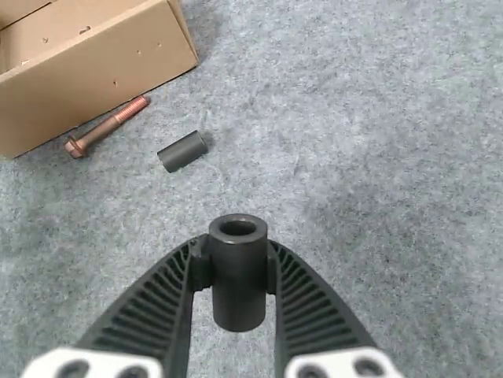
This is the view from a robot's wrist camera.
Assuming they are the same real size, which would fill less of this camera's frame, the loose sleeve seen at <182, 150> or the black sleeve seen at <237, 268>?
The loose sleeve
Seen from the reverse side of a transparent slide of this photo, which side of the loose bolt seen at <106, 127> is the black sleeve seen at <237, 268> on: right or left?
Left
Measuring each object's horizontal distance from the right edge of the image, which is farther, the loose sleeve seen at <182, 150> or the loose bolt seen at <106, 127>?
The loose bolt
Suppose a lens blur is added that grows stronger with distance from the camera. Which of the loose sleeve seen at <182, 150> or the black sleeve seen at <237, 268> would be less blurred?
The black sleeve
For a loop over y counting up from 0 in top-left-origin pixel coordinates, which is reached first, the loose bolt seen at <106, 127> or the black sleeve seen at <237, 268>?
The loose bolt
